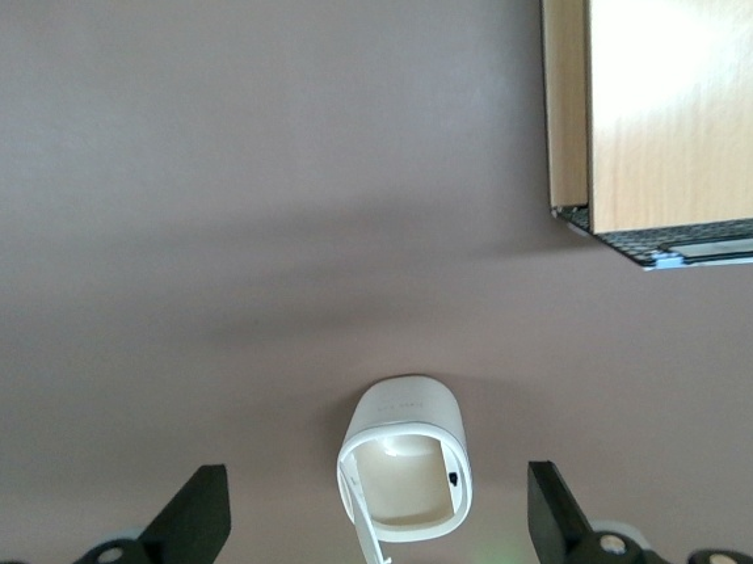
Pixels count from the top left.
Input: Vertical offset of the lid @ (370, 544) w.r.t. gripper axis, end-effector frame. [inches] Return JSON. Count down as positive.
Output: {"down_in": 10.4}
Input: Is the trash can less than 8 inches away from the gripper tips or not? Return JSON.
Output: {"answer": false}
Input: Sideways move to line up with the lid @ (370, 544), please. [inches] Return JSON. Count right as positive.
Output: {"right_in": -1.5}
